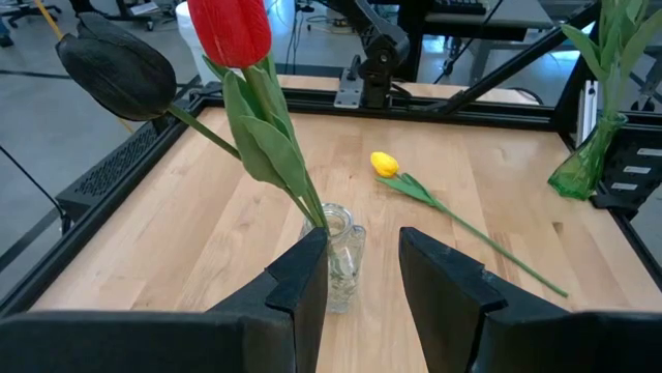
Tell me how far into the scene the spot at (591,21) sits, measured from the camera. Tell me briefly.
About 491 millimetres.
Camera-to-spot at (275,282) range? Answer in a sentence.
The spot at (275,282) sits about 70 millimetres away.
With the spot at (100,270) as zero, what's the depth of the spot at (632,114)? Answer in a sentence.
The spot at (632,114) is 245 millimetres farther back.
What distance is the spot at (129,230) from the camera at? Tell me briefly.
Roughly 468 millimetres from the viewpoint.
